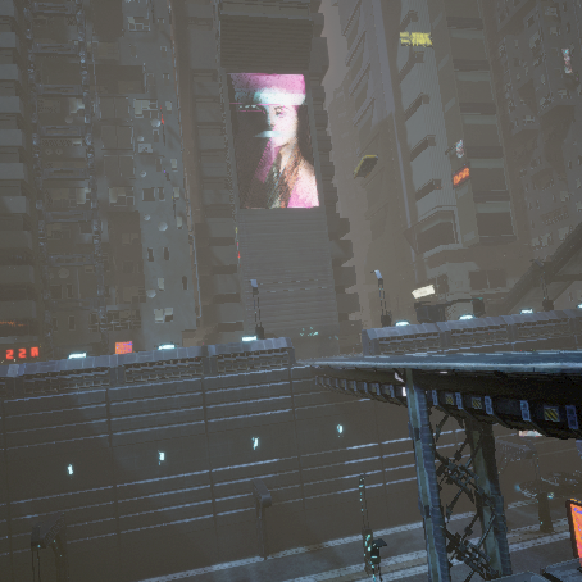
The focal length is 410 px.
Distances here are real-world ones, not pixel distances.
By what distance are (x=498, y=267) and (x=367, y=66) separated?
4127 cm

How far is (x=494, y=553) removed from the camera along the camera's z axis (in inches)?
635

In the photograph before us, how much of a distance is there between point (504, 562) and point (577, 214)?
191 ft

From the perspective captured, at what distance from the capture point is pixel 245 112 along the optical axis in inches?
2283

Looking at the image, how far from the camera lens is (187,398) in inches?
1029

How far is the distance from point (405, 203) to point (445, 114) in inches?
489

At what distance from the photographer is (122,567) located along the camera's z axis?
2364 centimetres

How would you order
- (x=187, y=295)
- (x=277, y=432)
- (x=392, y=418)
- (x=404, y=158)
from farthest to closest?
(x=404, y=158) > (x=187, y=295) > (x=392, y=418) > (x=277, y=432)

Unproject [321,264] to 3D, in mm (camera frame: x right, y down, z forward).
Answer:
(2926, -2531, 42016)

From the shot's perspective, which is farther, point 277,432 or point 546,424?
point 277,432

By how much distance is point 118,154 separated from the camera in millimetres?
40260

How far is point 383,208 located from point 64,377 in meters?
58.7

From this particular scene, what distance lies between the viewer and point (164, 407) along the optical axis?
25.7 metres

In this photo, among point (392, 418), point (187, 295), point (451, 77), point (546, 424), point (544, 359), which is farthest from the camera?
point (451, 77)

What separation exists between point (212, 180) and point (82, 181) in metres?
12.7

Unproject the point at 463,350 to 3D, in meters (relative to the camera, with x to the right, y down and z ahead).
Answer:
(13.03, 4.64, 31.69)

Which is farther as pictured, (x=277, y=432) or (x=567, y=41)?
(x=567, y=41)

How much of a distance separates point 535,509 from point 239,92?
5956 cm

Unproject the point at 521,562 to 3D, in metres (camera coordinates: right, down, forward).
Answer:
(12.84, 15.24, 22.62)

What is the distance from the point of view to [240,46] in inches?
1666

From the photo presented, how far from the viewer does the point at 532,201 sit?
6713 centimetres

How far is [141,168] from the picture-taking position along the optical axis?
40.7 m

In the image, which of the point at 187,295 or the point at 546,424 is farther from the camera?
the point at 187,295
